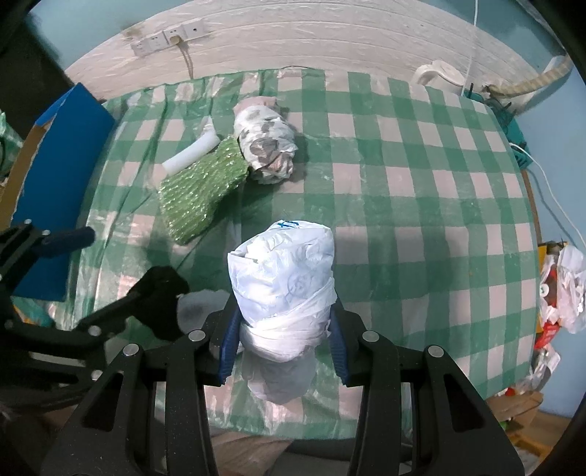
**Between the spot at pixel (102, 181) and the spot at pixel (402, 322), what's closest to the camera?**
spot at pixel (402, 322)

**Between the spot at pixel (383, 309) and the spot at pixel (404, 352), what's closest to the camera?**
spot at pixel (404, 352)

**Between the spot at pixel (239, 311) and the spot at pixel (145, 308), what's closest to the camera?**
spot at pixel (239, 311)

